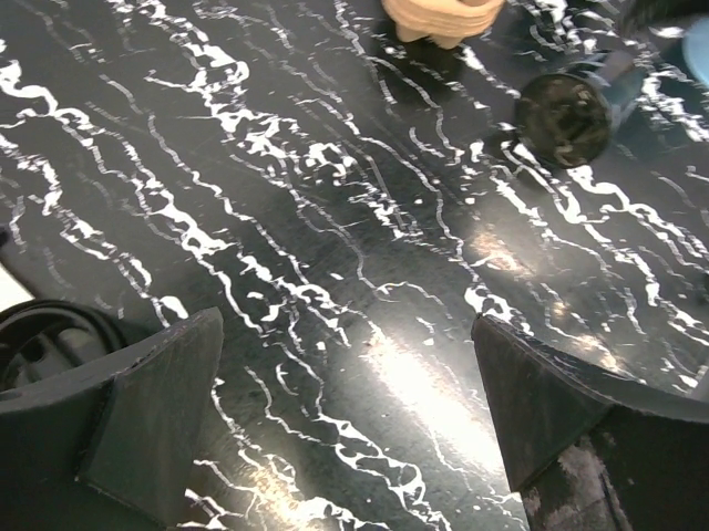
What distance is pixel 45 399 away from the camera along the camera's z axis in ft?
0.230

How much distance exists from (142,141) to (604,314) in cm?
43.9

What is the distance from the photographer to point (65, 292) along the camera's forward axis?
34.0cm

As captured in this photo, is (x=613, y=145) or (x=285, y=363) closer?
(x=285, y=363)

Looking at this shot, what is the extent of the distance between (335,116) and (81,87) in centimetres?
22.8

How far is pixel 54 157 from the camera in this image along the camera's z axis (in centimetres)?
36.5

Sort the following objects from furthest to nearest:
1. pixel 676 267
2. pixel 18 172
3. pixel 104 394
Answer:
pixel 676 267
pixel 18 172
pixel 104 394

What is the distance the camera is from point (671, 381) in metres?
0.378

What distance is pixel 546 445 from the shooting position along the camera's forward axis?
0.313ft

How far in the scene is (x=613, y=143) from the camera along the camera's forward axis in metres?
0.431

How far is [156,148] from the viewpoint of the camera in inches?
14.83

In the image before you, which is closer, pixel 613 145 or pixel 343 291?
pixel 343 291

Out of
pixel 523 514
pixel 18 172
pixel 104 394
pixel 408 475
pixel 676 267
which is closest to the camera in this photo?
pixel 104 394

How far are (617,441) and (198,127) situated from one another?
1.303 ft

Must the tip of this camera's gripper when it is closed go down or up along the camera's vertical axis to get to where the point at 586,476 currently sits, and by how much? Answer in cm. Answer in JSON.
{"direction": "down", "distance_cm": 1.9}

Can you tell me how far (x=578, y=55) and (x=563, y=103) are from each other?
136 mm

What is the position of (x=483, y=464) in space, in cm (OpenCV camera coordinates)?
(10.2, 15.6, 34.4)

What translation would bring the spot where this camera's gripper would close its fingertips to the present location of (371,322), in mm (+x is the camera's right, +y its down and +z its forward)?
(15, 25, 212)

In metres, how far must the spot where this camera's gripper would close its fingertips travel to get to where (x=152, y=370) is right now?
0.069

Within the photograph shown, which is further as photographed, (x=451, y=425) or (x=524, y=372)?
(x=451, y=425)

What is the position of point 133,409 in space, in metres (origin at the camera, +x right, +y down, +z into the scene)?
(-0.046, 0.029, 0.088)

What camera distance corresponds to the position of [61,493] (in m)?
0.068

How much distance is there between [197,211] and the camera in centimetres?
36.7

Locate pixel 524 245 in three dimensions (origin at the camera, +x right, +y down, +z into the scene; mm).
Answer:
(154, -22, 394)

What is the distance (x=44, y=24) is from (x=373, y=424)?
46.2 centimetres

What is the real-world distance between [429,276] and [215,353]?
26.2 cm

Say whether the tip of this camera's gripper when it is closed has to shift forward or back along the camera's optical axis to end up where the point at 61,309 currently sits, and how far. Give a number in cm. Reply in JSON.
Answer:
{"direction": "forward", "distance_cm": 10.0}
